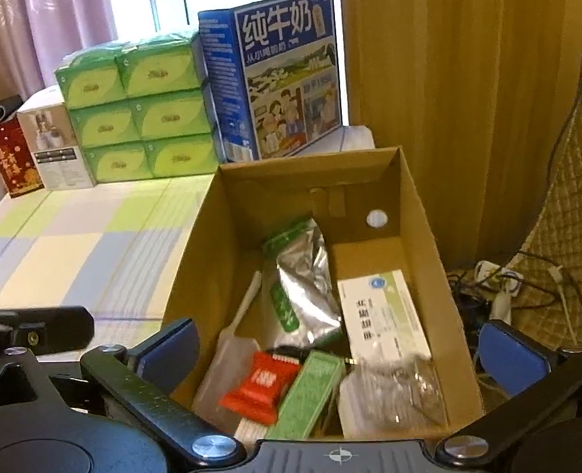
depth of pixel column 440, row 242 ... 999 millimetres
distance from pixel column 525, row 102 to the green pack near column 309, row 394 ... 750 millimetres
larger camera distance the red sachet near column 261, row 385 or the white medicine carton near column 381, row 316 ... The white medicine carton
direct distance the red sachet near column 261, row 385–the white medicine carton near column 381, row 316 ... 147 millimetres
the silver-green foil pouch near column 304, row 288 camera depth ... 441 millimetres
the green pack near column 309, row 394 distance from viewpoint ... 329 millimetres
